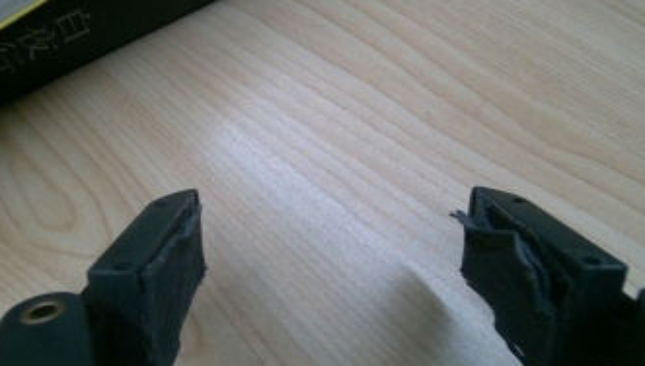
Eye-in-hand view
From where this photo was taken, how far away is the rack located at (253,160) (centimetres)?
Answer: I don't see a rack.
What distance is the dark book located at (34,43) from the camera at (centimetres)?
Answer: Approximately 11.8 cm
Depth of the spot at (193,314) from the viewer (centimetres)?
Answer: Approximately 10.4 cm
